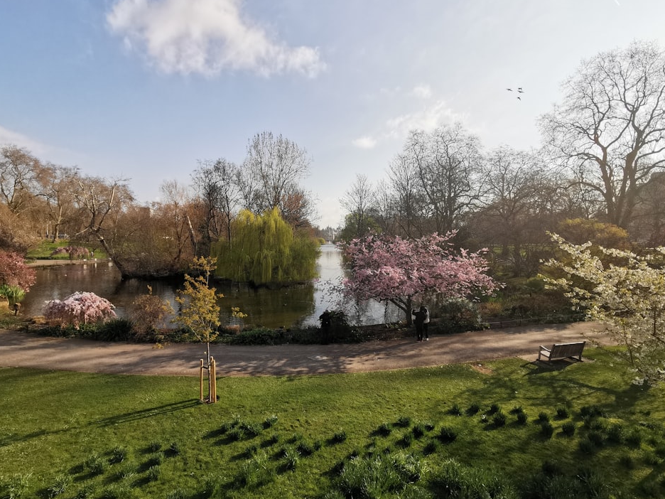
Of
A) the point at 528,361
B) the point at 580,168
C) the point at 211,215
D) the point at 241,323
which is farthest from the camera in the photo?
the point at 211,215

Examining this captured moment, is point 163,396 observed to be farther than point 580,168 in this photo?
No

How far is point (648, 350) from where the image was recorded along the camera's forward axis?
5.52 meters

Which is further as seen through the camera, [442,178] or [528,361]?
[442,178]

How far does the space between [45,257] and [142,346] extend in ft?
173

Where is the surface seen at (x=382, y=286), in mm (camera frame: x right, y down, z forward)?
(1935, 1460, 12846)

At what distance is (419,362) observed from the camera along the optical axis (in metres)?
10.1

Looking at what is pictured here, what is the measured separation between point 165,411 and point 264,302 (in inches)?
663

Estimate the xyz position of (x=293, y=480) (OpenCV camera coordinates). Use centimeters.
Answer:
(-55, 320, 452)

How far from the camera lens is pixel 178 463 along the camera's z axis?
15.9 ft

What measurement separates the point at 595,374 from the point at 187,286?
11.4m

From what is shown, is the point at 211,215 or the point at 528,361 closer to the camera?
the point at 528,361

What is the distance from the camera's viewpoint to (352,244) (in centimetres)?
1586

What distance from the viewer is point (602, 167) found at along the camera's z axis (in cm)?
2638

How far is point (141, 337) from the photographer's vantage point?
1202 centimetres

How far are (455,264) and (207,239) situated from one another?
3053 centimetres

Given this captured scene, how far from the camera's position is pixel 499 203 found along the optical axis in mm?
30610

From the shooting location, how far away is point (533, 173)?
95.9 feet

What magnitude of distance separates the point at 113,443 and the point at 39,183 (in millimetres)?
61303

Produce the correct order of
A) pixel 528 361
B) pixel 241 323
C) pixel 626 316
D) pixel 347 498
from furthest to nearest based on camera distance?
pixel 241 323, pixel 528 361, pixel 626 316, pixel 347 498

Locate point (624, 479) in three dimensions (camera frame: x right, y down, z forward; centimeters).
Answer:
(404, 319, 463)

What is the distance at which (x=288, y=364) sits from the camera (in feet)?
32.6

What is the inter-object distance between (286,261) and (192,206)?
17180mm
